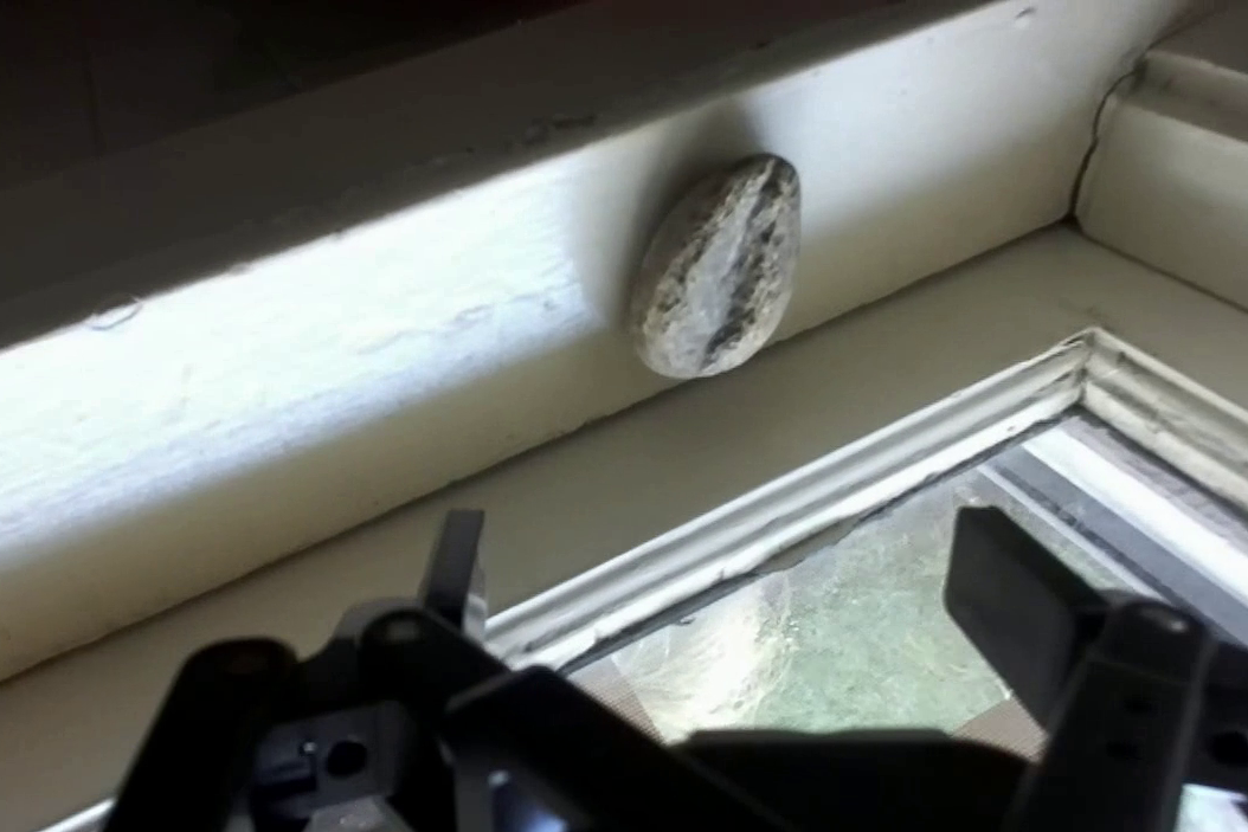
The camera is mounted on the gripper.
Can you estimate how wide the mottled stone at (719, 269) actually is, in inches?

The mottled stone at (719, 269): about 1.5 inches.

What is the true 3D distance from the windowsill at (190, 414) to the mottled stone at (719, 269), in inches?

Around 4.9 inches, point to point.

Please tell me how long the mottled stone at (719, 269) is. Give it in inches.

Estimated 2.3 inches.

